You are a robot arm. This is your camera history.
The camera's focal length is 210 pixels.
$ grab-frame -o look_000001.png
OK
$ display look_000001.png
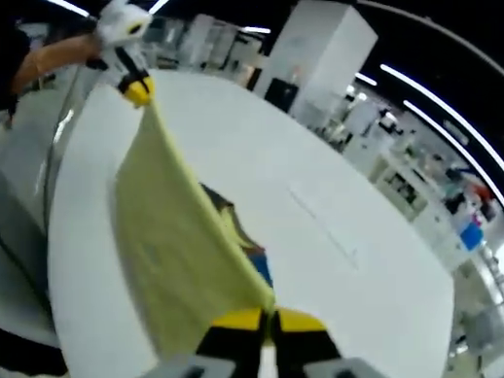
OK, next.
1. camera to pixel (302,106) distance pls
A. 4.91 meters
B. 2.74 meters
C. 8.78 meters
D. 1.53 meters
B
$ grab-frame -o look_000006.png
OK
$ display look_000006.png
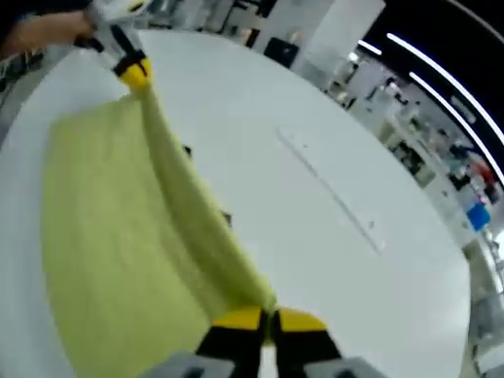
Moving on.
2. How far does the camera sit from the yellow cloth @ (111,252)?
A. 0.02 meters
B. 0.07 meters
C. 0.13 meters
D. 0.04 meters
C
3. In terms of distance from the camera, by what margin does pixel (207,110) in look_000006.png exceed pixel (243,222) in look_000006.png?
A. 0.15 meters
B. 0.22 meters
A
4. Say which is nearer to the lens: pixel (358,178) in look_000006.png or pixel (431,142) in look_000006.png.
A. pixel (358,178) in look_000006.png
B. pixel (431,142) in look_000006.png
A
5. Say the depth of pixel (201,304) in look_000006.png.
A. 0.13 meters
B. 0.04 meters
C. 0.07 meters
A
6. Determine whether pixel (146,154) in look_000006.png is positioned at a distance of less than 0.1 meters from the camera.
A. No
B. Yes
A
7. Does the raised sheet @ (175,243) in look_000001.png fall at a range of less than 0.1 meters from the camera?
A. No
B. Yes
A
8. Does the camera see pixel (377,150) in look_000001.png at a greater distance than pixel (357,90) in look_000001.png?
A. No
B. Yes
A
